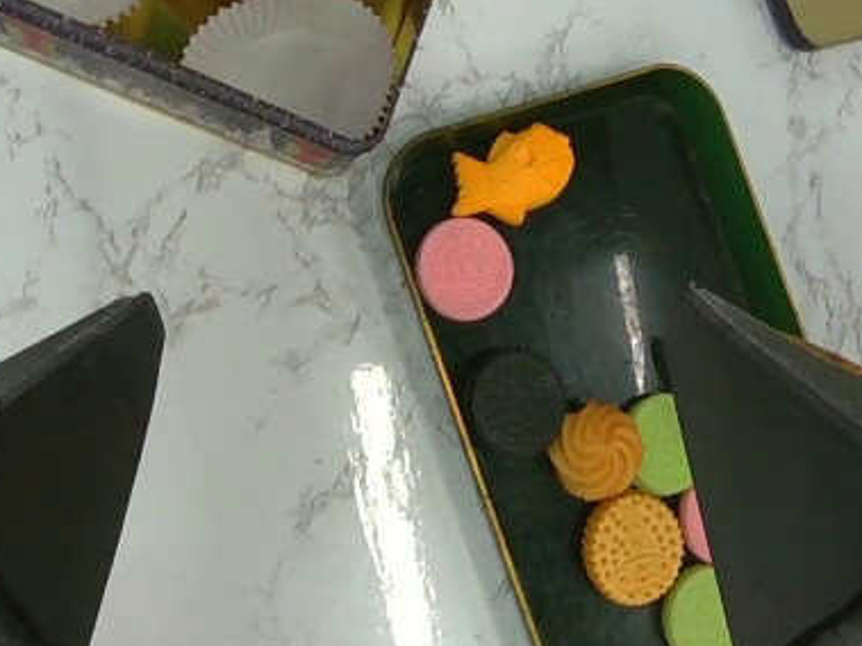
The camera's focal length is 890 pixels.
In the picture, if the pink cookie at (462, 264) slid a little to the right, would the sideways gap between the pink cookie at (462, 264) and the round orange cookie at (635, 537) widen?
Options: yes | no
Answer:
no
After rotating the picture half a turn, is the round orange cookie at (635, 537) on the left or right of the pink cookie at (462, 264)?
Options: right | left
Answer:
left
